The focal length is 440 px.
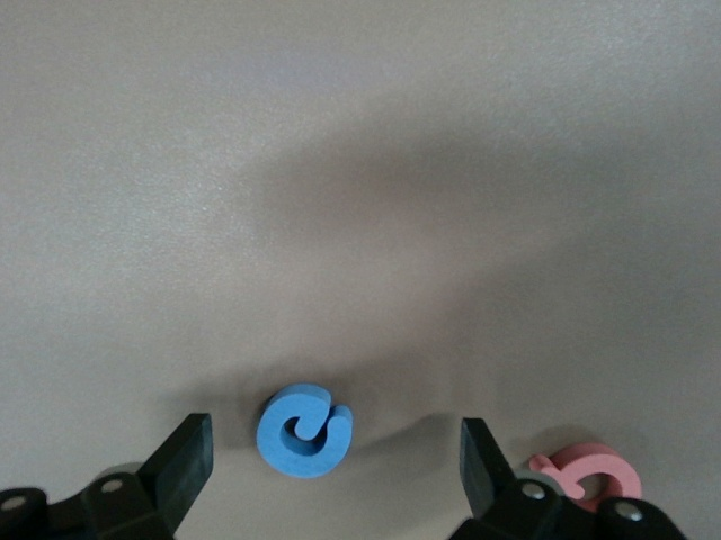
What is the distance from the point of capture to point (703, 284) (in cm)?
14.7

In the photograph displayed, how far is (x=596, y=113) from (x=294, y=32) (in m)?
0.097

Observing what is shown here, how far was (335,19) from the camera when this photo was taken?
13.1 cm

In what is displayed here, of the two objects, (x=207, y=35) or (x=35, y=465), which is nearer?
(x=207, y=35)

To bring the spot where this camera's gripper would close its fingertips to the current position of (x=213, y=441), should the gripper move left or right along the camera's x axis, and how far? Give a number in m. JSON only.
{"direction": "left", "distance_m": 0.044}

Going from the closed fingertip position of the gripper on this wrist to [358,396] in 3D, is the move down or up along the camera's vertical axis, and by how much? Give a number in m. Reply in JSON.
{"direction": "up", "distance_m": 0.019}

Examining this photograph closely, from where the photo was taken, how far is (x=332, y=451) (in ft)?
0.492

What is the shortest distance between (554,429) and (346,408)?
76 mm

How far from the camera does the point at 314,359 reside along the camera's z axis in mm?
151

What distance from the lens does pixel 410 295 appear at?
147mm

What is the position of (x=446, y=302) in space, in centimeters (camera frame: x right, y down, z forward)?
(2.8, 0.9, 14.7)

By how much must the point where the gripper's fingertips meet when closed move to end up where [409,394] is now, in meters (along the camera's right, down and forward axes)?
(0.026, -0.020, -0.010)

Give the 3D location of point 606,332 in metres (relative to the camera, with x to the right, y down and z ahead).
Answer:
(0.084, 0.020, 0.150)

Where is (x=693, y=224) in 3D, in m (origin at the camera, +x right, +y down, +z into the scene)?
(0.109, -0.017, 0.143)

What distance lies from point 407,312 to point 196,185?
80 mm

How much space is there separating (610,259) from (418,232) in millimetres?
65

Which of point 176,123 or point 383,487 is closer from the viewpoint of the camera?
point 176,123

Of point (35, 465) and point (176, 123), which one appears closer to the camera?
point (176, 123)

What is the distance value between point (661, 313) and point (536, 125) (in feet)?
0.256

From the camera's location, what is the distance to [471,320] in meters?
0.149

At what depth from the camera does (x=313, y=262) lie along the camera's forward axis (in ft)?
0.474

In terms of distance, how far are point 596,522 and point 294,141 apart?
0.130m

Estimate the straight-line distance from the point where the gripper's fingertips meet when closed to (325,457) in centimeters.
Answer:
1.4

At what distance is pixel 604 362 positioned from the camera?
152 millimetres

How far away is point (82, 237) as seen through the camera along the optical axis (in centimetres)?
14.3
